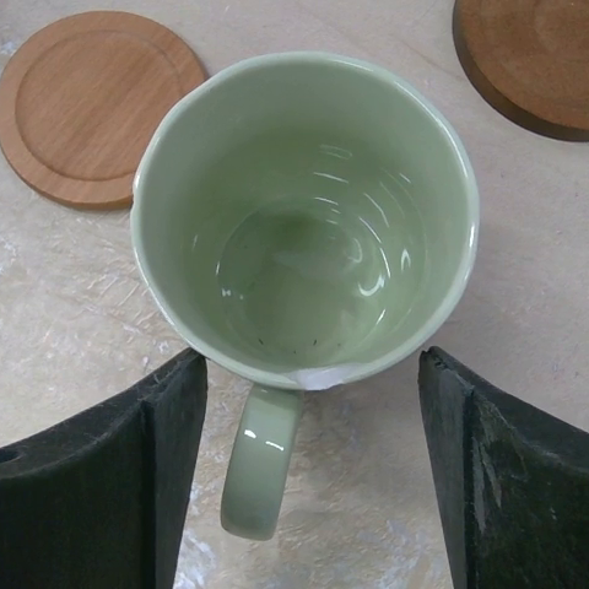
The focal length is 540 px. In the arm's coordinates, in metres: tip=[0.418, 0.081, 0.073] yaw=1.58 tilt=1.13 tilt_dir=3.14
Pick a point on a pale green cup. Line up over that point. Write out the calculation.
Pale green cup: pixel (306, 209)
Where the gripper would land: (310, 376)
Offset right in the picture ~ -0.001 m
Offset up in the picture ~ 0.059 m
Picture right, in the arm's axes = (cos(yaw), sin(yaw)) = (cos(1.58), sin(1.58)) = (-0.009, 1.000)
Picture up, in the arm's axes = (-sin(yaw), cos(yaw)) = (-1.000, -0.009)
Move = offset right * picture right + offset up * picture up = -0.001 * (-0.009, 1.000) + 0.059 * (-1.000, -0.009) = (-0.059, -0.002) m
New position = tip + move = (0.418, 0.081) + (-0.059, -0.002) = (0.359, 0.079) m
Length of the move = sqrt((-0.059)**2 + (-0.002)**2) = 0.059 m
Lined up already (within 0.02 m)? 0.059 >= 0.02, so no
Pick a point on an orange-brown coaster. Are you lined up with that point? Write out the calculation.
Orange-brown coaster: pixel (577, 64)
Where the gripper would land: (310, 376)
Offset right in the picture ~ 0.118 m
Offset up in the picture ~ 0.136 m
Picture right, in the arm's axes = (cos(yaw), sin(yaw)) = (cos(1.58), sin(1.58)) = (-0.009, 1.000)
Picture up, in the arm's axes = (-sin(yaw), cos(yaw)) = (-1.000, -0.009)
Move = offset right * picture right + offset up * picture up = 0.118 * (-0.009, 1.000) + 0.136 * (-1.000, -0.009) = (-0.137, 0.117) m
New position = tip + move = (0.418, 0.081) + (-0.137, 0.117) = (0.281, 0.198) m
Length of the move = sqrt((-0.137)**2 + 0.117**2) = 0.180 m
Lined up (within 0.02 m)? 0.180 >= 0.02, so no
